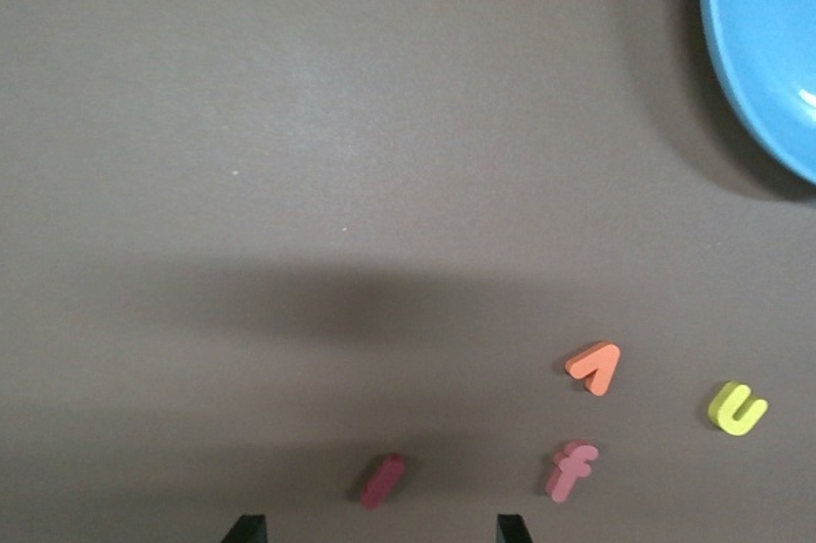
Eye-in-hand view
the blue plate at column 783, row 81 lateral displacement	right: 16.8 centimeters
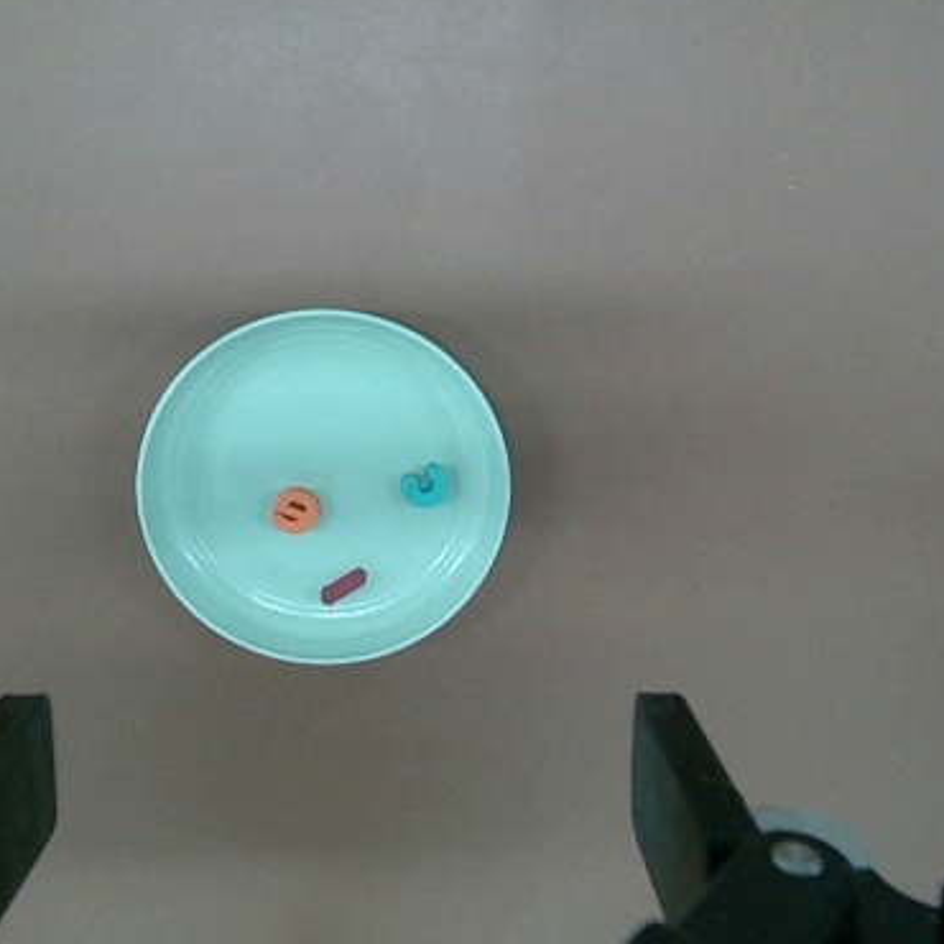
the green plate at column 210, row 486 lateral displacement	left: 9.9 centimeters
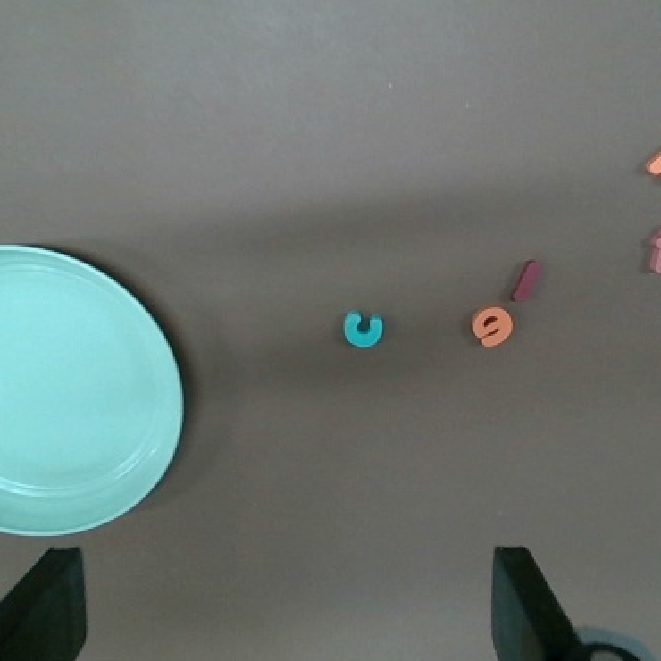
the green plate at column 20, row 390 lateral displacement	left: 19.7 centimeters
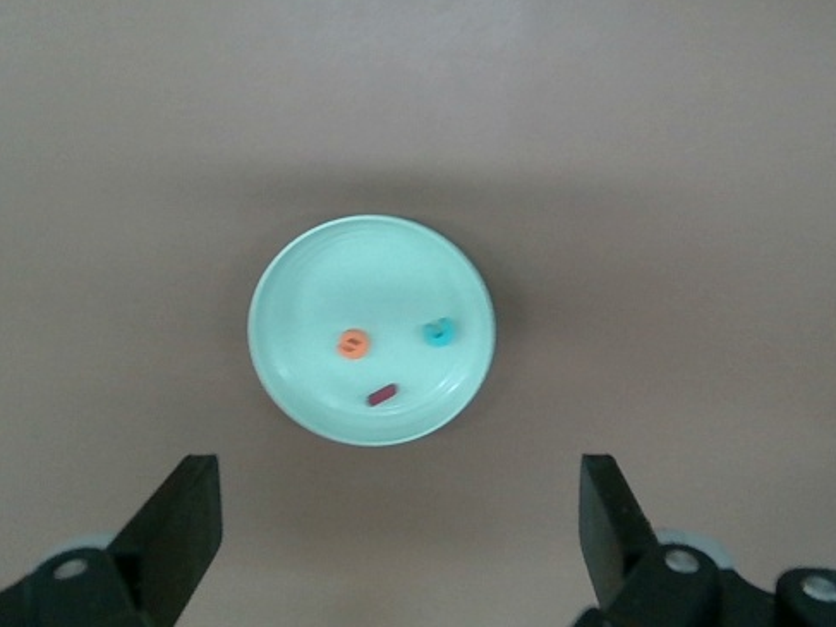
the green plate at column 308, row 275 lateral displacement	left: 10.2 centimeters
